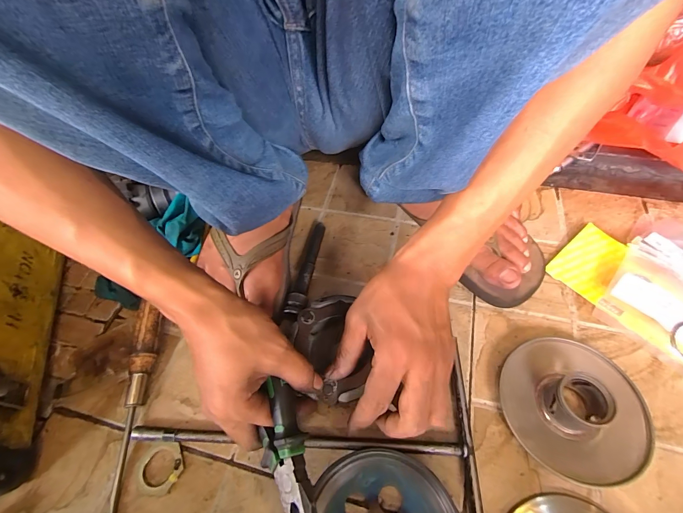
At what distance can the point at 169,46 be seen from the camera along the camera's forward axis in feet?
0.54

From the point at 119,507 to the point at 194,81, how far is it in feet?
1.12

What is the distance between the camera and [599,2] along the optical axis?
0.10m

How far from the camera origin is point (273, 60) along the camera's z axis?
0.843ft

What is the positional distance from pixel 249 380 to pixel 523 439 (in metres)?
0.23

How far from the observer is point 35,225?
0.22 m

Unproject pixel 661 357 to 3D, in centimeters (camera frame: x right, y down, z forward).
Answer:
(30.2, 9.5, 30.9)

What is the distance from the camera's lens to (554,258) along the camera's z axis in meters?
0.38

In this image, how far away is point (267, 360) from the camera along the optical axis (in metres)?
0.24

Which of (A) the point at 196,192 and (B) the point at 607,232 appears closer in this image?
(A) the point at 196,192

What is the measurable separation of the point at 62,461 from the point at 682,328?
599 mm

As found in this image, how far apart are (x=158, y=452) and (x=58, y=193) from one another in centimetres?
23.6

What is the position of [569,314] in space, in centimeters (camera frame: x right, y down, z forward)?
(24.0, 6.1, 34.5)

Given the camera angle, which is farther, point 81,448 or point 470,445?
point 81,448

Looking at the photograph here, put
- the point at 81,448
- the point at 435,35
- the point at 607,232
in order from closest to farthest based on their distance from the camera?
the point at 435,35
the point at 81,448
the point at 607,232

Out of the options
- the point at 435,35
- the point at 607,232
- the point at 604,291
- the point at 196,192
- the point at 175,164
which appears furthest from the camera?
the point at 607,232

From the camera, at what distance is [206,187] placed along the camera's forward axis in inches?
8.53

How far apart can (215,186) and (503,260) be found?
0.29m

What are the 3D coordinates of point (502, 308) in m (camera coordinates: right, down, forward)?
(0.172, 0.055, 0.349)

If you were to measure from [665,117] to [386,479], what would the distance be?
22.19 inches

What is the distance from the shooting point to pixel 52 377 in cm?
34.2

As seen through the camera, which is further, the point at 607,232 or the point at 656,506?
the point at 607,232

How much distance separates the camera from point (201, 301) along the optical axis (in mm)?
244
